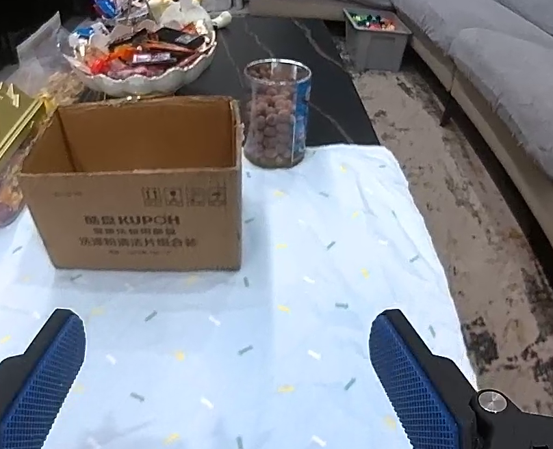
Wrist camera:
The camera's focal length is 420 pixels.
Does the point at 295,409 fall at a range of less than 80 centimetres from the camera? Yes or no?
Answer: yes
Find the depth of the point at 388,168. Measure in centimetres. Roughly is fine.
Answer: 64 centimetres
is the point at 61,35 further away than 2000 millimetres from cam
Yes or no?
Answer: no
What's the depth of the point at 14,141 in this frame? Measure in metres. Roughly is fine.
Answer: 0.51 metres
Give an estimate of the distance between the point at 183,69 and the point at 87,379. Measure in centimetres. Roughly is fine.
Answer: 50 centimetres
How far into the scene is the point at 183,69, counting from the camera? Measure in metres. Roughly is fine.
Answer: 0.66 metres
